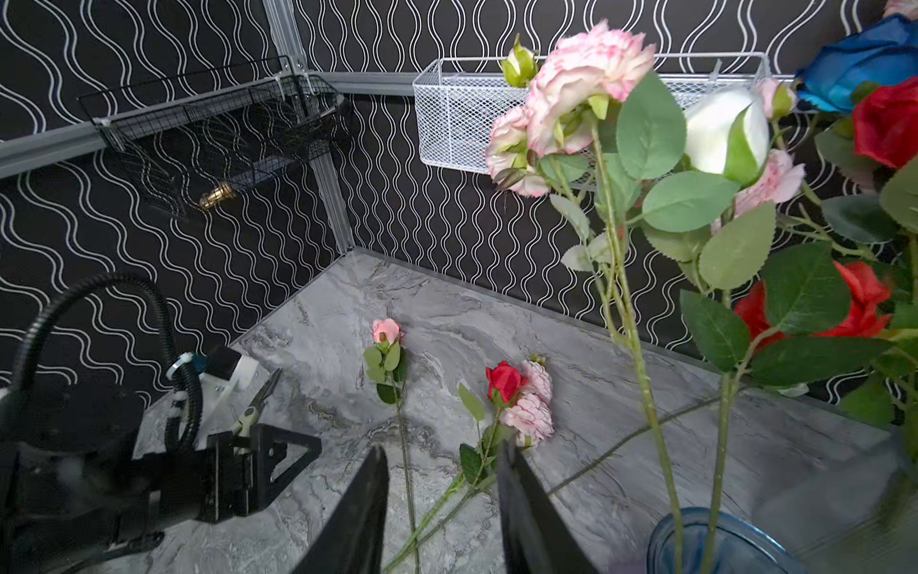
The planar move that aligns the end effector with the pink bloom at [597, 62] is 85 millimeters right and 107 millimeters up.
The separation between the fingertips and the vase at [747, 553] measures 260 millimeters.
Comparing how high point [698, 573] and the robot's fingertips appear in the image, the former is lower.
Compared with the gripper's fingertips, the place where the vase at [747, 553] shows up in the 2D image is lower.
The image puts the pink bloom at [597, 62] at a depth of 170 millimeters.
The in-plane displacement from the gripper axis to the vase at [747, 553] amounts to 202 millimeters right and 157 millimeters down.
